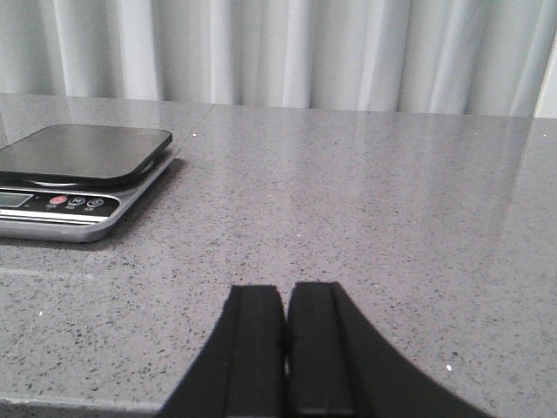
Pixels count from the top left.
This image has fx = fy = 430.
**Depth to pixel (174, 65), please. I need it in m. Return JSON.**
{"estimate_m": 0.775}

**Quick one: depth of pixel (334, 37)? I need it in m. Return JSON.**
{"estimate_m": 0.734}

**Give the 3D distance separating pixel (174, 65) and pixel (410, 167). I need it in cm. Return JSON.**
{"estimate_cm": 47.8}

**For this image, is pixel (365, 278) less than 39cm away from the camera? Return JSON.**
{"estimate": true}

